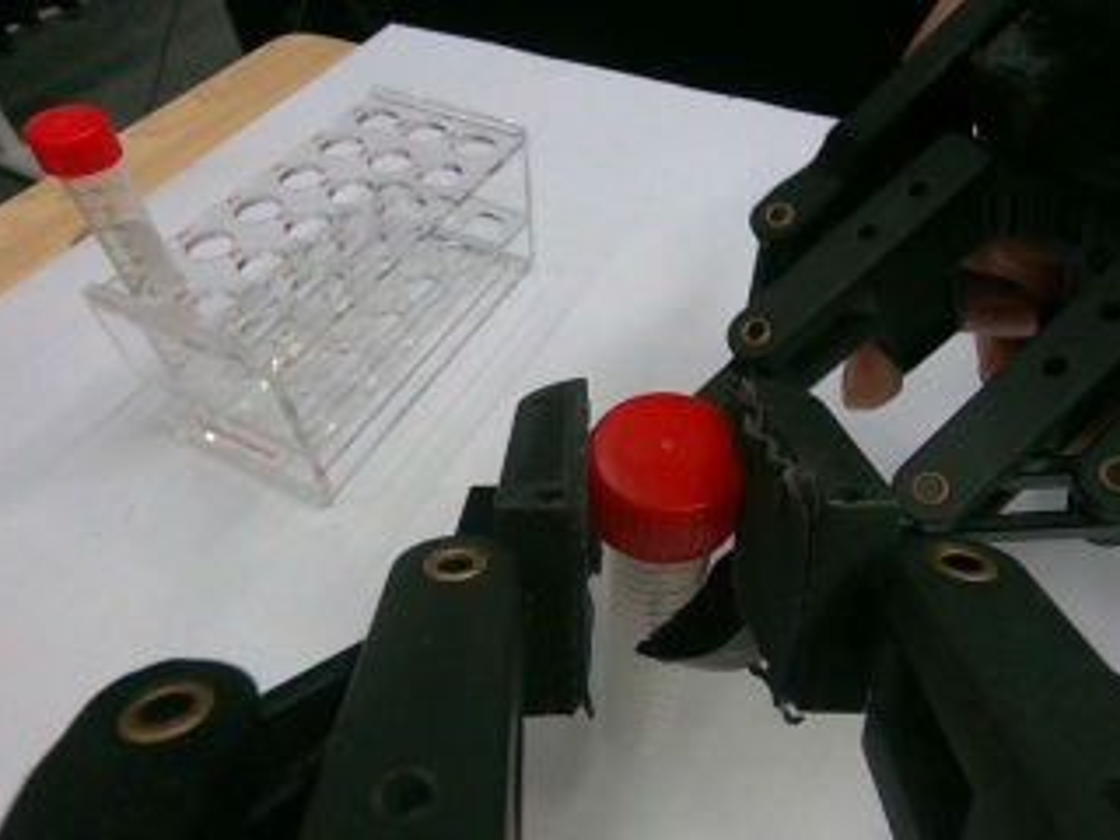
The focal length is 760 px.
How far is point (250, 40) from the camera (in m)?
1.362
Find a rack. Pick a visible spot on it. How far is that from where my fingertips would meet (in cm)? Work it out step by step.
Where the fingertips would meet: pixel (656, 471), depth: about 11.4 cm
Rack: pixel (337, 278), depth: about 25.7 cm
Ahead = object depth - fingertip depth = 25.7 - 11.4 = 14.3 cm
Right of the fingertips: about -9.5 cm
Down from the fingertips: about -5.6 cm
Straight-line distance = sqrt(ahead^2 + right^2 + down^2) = sqrt(14.3^2 + (-9.5)^2 + (-5.6)^2) = 18.1 cm
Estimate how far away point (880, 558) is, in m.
0.071
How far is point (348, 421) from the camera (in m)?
0.290
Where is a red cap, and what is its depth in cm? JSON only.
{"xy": [663, 474], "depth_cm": 8.3}
